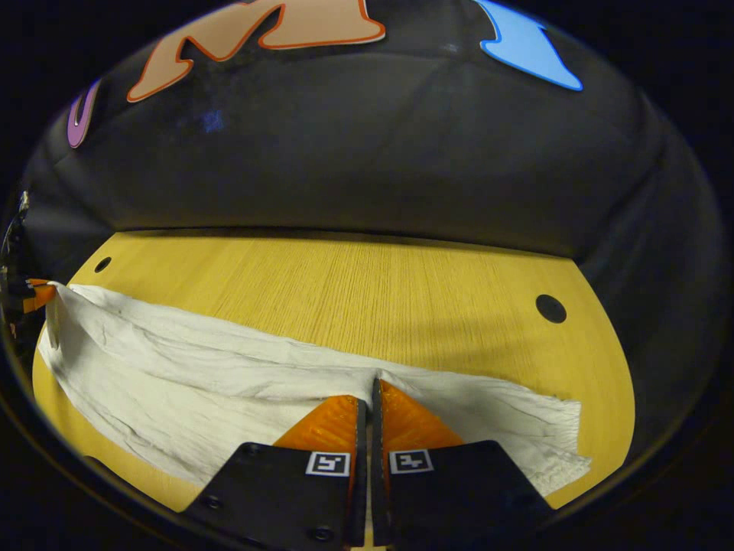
[INFO] the point at column 503, row 324 distance from viewpoint: 256 mm
[INFO] the point at column 330, row 174 z-depth: 268 mm
[INFO] the point at column 233, row 433 z-depth: 138 mm
[INFO] depth reading for the point at column 344, row 177: 271 mm
[INFO] more remote of the point at column 396, row 319 and the point at column 470, row 372: the point at column 396, row 319
